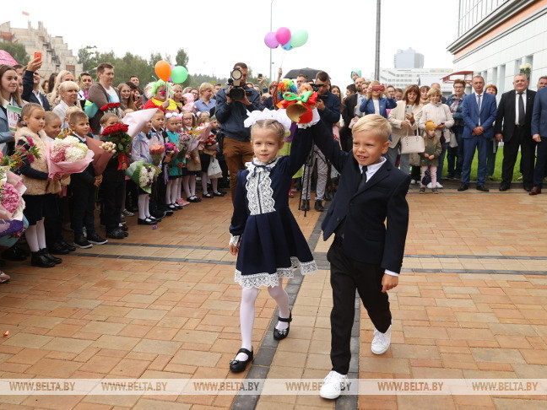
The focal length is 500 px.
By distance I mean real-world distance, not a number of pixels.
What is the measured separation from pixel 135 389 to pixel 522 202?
8.33 meters

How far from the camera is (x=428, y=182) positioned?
435 inches

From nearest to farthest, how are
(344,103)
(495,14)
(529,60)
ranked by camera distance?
1. (344,103)
2. (529,60)
3. (495,14)

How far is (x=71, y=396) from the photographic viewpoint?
10.4 feet

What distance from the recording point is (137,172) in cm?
730

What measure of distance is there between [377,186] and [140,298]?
2.75m

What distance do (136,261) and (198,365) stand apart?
2.68 m

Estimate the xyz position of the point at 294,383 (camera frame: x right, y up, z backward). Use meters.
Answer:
(0.14, -1.18, -3.32)

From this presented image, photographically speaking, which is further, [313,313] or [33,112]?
[33,112]

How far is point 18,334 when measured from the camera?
159 inches

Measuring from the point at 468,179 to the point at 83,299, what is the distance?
8.49m

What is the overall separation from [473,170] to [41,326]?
11.4 meters

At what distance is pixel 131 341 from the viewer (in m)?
3.93

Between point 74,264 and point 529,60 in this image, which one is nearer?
point 74,264

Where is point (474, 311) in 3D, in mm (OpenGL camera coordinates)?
(1761, -934, -4413)

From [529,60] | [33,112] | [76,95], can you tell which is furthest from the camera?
[529,60]

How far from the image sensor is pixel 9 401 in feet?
10.3

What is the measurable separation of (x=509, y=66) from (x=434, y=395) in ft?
81.7

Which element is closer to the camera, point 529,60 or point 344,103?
point 344,103

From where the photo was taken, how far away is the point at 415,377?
3.39 m

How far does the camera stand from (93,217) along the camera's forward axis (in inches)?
265

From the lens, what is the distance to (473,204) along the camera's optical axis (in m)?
9.19

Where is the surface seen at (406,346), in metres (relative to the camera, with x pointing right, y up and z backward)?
(1.01, -1.08, -3.84)
